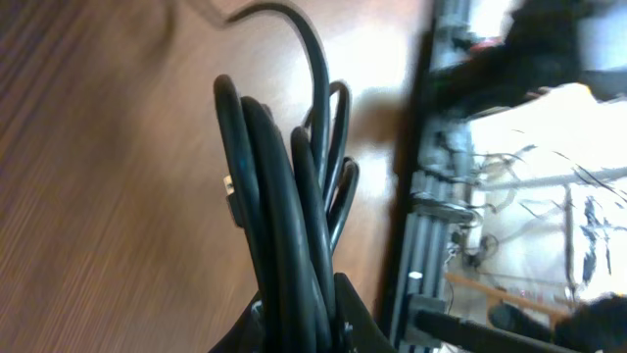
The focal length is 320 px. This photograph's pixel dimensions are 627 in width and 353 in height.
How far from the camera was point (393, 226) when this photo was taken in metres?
0.341

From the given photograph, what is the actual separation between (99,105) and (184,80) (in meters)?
0.066

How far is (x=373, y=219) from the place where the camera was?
332mm

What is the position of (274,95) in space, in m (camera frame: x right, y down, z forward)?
(-0.037, -0.077, 0.300)

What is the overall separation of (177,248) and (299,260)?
0.697 ft

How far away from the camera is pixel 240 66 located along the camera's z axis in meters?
0.288

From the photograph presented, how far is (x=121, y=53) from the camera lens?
0.246 metres

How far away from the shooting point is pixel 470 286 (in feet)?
4.651

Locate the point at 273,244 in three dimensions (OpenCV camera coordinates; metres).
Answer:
(-0.008, 0.014, 0.066)

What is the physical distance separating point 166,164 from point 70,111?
0.073 meters

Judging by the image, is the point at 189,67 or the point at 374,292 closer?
the point at 189,67

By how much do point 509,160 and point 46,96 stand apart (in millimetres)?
1837

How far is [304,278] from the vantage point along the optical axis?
2.48 inches

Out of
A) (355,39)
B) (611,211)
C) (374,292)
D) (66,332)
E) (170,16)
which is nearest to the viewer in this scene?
(66,332)

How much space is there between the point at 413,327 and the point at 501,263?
148.8 cm

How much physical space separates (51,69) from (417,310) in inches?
14.68

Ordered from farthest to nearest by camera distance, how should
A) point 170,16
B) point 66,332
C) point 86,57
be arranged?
point 170,16 > point 86,57 > point 66,332

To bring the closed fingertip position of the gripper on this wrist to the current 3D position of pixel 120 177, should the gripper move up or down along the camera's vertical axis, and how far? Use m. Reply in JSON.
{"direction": "up", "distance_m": 0.033}

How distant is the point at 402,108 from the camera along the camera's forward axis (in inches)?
14.57

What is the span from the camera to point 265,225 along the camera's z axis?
0.068 m

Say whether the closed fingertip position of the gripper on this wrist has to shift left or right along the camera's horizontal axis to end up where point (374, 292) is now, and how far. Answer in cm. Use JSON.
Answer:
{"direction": "right", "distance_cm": 6.2}

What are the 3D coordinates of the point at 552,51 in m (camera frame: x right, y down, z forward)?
(0.187, -0.098, 0.247)

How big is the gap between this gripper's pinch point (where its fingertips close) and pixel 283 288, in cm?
3.5

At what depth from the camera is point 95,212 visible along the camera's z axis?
225 millimetres

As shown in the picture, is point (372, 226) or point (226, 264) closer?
point (226, 264)

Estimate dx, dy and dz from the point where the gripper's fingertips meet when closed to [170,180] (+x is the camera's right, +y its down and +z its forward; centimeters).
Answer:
(-11.2, -3.1, 15.5)
